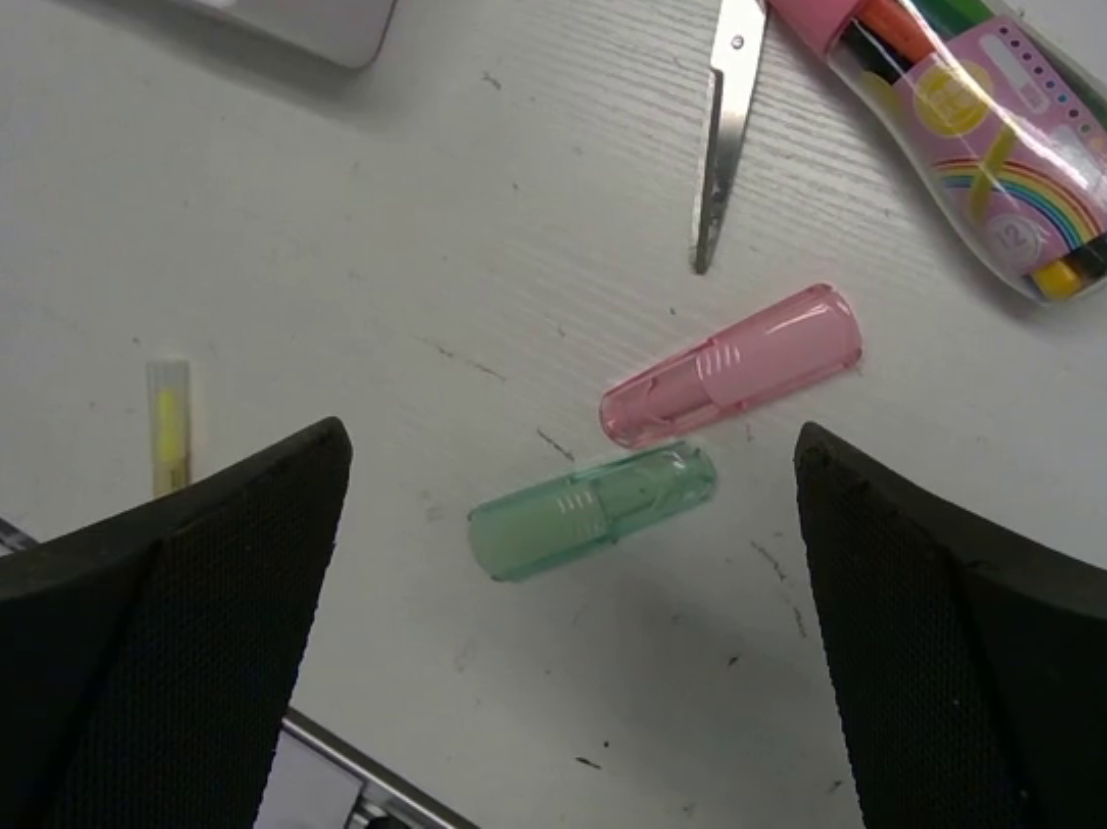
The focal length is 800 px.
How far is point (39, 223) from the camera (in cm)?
32.4
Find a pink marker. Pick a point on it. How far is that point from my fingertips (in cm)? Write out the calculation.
Where the fingertips would meet: pixel (569, 440), depth ≈ 14.9 cm
Pink marker: pixel (736, 370), depth ≈ 24.9 cm
Forward = object depth − fingertip depth = 24.9 − 14.9 = 10.0 cm
Right of the fingertips ≈ 4.8 cm
Down from the fingertips ≈ -1.1 cm
Total distance = √(forward² + right² + down²) = √(10.0² + 4.8² + (-1.1)²) = 11.1 cm
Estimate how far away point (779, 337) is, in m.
0.245
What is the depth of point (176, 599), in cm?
9.0
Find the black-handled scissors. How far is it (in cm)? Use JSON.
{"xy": [726, 76], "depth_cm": 25.1}
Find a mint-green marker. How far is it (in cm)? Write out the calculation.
Pixel: (593, 509)
Edges: (472, 553), (714, 465)
Apparent size = √((714 − 472)² + (553 − 465)²) = 258 px
True size ≈ 8.7 cm
Depth = focal length × true size / apparent size = 800 × 8.7 / 258 = 27.0 cm
